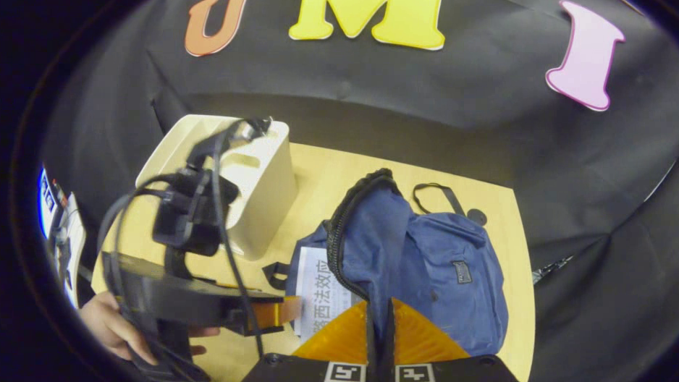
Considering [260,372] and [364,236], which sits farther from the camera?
[364,236]

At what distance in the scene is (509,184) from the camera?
21.92 inches

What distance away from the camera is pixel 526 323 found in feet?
0.96

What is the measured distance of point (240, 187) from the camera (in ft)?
1.22

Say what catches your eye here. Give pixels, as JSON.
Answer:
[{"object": "navy fabric schoolbag", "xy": [441, 276]}]

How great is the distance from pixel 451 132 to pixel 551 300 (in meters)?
0.85

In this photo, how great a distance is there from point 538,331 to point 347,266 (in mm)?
993

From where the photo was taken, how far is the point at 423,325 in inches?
3.68

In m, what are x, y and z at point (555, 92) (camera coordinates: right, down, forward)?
(0.404, -0.249, 0.286)

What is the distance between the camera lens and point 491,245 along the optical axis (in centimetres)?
38.3

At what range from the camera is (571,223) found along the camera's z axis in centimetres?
45.2

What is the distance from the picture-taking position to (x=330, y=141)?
2.184 feet

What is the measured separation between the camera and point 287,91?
56.2 cm

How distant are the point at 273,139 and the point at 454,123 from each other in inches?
14.88

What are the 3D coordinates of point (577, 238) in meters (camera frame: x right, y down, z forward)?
(0.734, 0.140, 0.449)

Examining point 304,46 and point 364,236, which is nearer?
point 364,236

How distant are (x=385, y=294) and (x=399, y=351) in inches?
2.08

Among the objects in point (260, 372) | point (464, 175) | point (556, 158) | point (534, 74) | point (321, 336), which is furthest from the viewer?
point (464, 175)
